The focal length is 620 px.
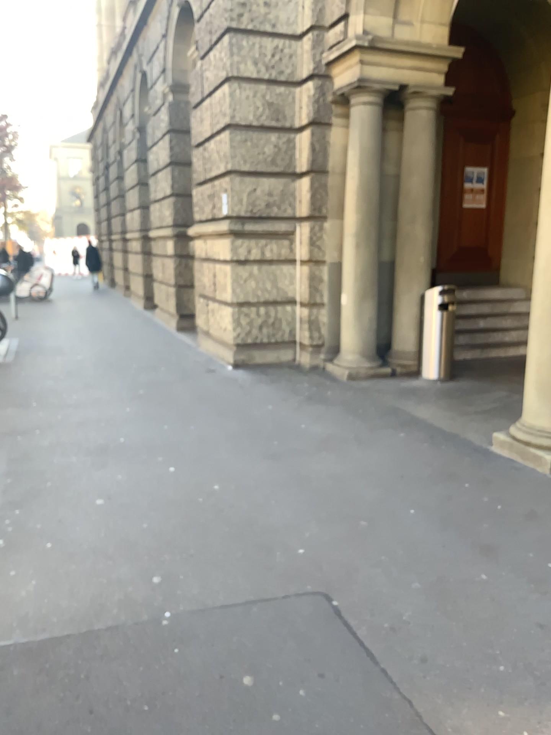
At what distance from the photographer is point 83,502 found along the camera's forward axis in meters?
3.61

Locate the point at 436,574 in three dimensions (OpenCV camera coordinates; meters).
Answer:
(0.76, 1.01, 2.90)

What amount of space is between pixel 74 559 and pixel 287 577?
103 cm

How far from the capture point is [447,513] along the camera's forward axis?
351cm

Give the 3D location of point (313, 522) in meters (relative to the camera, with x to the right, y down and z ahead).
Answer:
(0.21, 0.90, 3.41)

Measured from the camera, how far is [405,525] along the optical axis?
11.1ft

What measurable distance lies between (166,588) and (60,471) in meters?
1.65

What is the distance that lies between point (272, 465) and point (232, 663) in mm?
2024

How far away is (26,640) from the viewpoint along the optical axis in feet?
7.82

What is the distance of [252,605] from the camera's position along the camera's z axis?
8.66 feet

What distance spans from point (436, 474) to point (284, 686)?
2212 mm

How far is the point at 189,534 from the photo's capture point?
326 centimetres

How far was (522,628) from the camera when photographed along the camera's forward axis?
8.22 ft

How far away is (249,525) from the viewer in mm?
3371

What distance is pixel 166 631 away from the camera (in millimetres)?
2449

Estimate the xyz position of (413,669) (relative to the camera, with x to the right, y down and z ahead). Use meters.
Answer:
(0.51, 1.14, 2.28)

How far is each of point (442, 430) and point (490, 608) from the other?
7.76 ft
